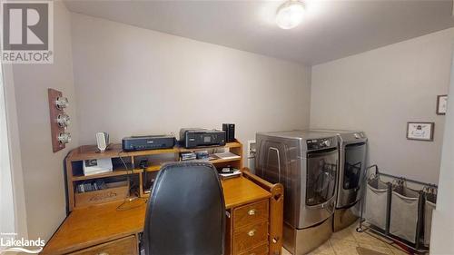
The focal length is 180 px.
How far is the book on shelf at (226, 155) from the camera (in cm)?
192.6
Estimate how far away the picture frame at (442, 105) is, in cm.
173.3
